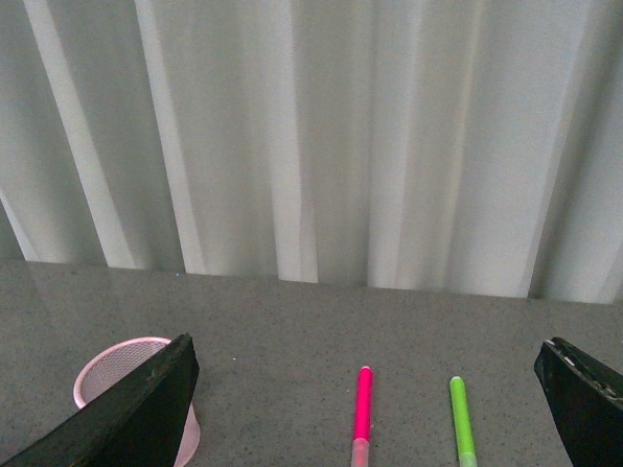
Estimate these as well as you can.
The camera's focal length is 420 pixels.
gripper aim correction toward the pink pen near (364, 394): right: 3.1 centimetres; down: 27.6 centimetres
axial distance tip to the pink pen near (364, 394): 23.0 centimetres
